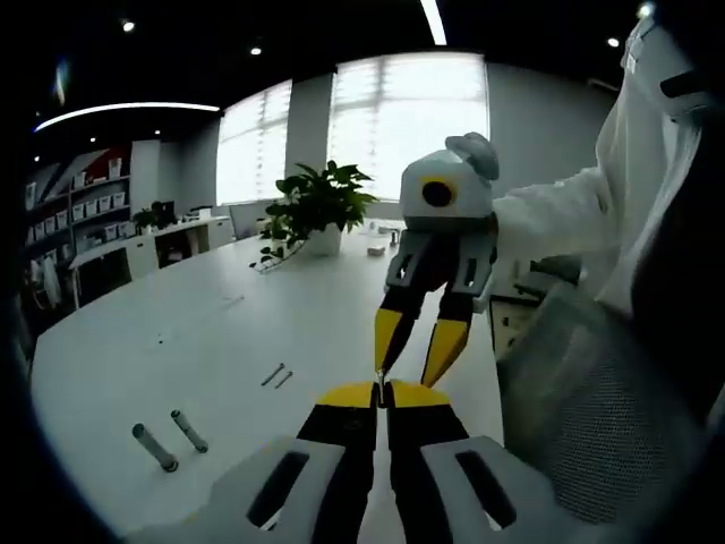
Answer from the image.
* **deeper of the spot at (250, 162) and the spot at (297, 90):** spot at (250, 162)
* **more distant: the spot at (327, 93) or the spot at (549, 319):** spot at (327, 93)
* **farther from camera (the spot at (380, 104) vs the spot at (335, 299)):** spot at (380, 104)
